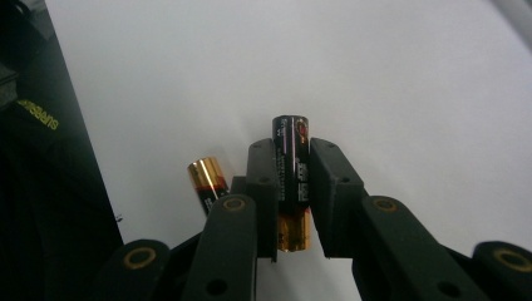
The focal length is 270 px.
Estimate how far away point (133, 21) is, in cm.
15.5
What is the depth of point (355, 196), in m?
0.074
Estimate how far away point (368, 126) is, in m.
0.136
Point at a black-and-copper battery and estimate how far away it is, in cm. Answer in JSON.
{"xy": [206, 173], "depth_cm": 12.5}
